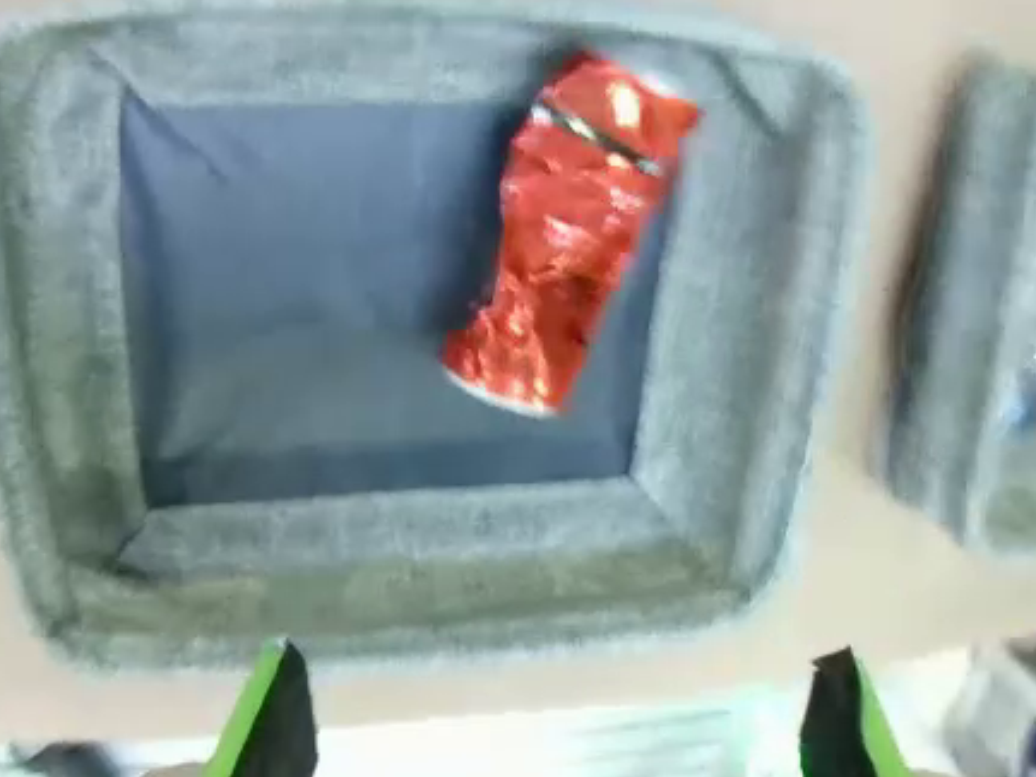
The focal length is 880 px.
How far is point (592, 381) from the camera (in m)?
0.354
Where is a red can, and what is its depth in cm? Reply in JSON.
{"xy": [566, 229], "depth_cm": 28.2}
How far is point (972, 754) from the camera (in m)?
1.991
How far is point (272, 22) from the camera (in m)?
0.260
